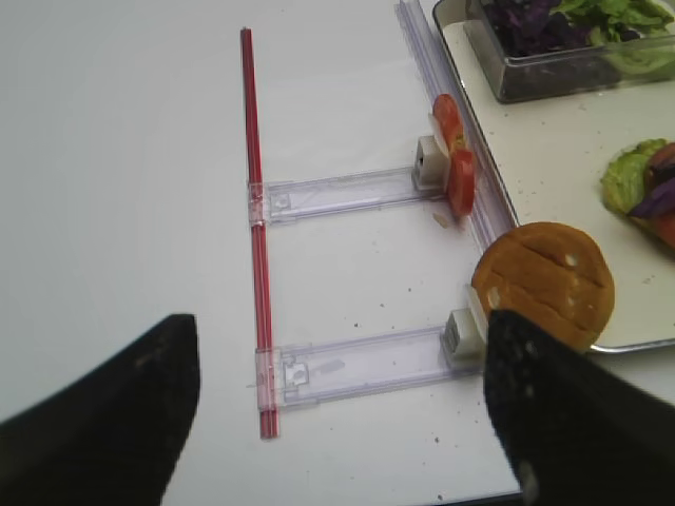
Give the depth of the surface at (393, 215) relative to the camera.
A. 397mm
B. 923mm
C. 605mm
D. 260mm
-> A.
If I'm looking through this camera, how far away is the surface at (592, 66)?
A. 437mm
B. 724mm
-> A.
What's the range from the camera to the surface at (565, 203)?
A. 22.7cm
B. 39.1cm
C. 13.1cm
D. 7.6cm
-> B.
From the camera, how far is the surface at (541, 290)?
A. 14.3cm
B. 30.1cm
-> B.
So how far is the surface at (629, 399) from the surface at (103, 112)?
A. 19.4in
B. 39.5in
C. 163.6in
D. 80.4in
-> A.
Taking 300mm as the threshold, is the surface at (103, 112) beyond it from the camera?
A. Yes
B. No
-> A.
